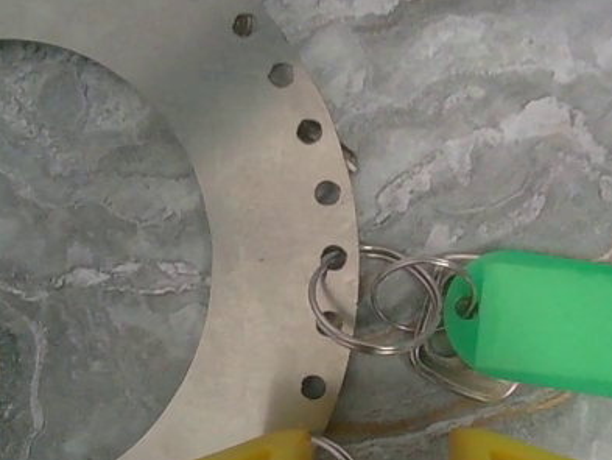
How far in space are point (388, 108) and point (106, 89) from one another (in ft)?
0.184

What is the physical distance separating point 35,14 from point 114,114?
0.027 meters

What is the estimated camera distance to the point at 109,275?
12.1 cm

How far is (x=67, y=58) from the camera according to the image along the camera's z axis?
127 millimetres

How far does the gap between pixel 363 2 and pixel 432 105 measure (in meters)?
0.024

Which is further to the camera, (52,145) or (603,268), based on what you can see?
(52,145)

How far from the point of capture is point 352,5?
0.117m

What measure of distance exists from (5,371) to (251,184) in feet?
0.197

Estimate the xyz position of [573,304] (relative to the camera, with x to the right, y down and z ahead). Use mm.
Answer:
(45, 13, 99)

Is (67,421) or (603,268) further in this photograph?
(67,421)

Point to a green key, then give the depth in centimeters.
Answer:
(580, 328), 9.9 centimeters

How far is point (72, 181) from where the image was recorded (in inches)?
4.91

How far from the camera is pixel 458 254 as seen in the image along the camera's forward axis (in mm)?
108

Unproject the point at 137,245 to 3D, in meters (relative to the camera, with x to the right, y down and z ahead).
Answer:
(-0.032, 0.003, 0.121)

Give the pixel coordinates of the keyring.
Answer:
(351, 346)

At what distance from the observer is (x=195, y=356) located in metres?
0.115

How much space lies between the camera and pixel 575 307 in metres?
0.099

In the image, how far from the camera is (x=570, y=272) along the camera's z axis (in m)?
0.100
